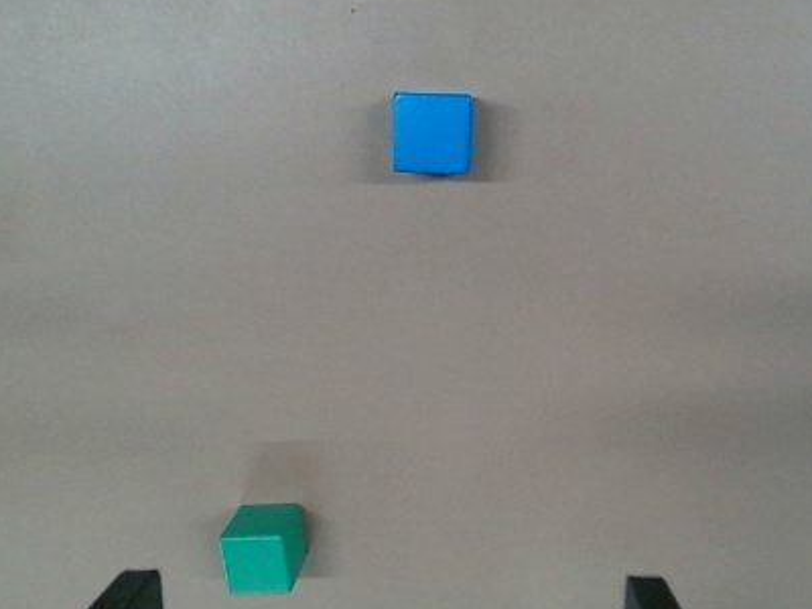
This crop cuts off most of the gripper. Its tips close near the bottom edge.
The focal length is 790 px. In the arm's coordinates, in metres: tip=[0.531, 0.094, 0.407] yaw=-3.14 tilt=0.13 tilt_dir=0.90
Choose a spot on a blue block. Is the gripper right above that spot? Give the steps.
Blue block: at (433, 122)
Going straight down, the gripper lands at: (478, 270)
Error right in the image ≈ -0.026 m
Error up in the image ≈ 0.103 m
Image right, in the arm's axes = (cos(yaw), sin(yaw)) = (cos(-3.14), sin(-3.14)) = (-1.000, -0.002)
Image up, in the arm's axes = (-sin(yaw), cos(yaw)) = (0.002, -1.000)
Move = error right × image right + error up × image up = -0.026 × (-1.000, -0.002) + 0.103 × (0.002, -1.000) = (0.026, -0.103) m
New position = tip + move = (0.531, 0.094) + (0.026, -0.103) = (0.557, -0.009) m
Length of the move = √(0.026² + (-0.103)²) = 0.106 m
Lined up (within 0.02 m)? 0.106 ≥ 0.02, so no
